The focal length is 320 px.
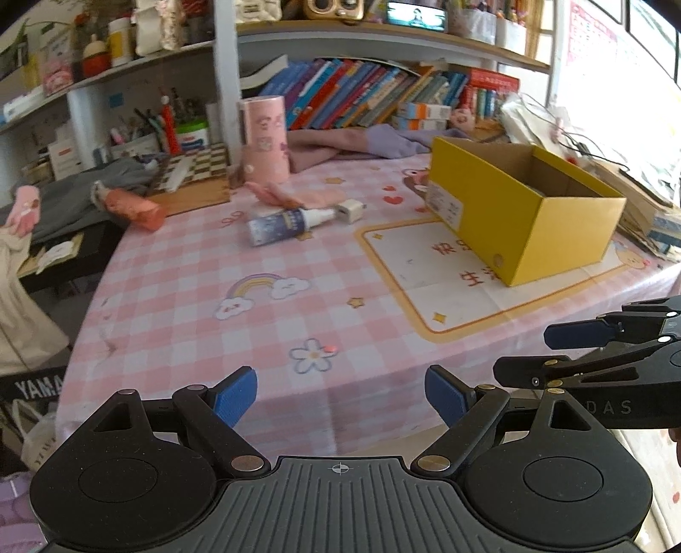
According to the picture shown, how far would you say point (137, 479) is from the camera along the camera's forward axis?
47mm

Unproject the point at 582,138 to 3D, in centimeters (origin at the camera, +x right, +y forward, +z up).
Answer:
(65.5, 60.7, 42.0)

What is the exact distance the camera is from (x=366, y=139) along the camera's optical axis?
24.76 inches

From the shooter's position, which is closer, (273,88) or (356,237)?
(356,237)

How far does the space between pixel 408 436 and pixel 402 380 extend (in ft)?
0.47

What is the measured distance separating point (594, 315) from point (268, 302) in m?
0.41

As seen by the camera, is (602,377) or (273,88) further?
(273,88)

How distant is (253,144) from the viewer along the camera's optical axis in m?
0.48

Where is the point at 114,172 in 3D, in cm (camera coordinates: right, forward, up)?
(-43.9, 46.4, 23.1)

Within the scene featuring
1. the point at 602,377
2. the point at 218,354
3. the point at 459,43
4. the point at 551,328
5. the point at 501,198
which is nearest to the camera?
the point at 602,377

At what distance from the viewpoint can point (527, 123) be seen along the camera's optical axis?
0.61 m

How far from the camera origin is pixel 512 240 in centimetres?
31.1

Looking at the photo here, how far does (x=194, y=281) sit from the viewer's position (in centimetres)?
33.8

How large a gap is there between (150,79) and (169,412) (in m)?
1.00

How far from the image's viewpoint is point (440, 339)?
279mm

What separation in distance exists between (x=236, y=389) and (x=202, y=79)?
0.93m

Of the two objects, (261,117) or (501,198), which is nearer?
(501,198)

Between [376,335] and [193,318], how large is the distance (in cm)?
18.1

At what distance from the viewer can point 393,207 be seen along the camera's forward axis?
47.6cm

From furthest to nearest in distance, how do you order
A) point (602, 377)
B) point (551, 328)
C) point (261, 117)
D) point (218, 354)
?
1. point (261, 117)
2. point (218, 354)
3. point (551, 328)
4. point (602, 377)

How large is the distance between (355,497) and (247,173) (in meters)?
0.56

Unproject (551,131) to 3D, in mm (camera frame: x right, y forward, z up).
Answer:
(551, 623, 426)

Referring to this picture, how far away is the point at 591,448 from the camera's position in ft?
0.17
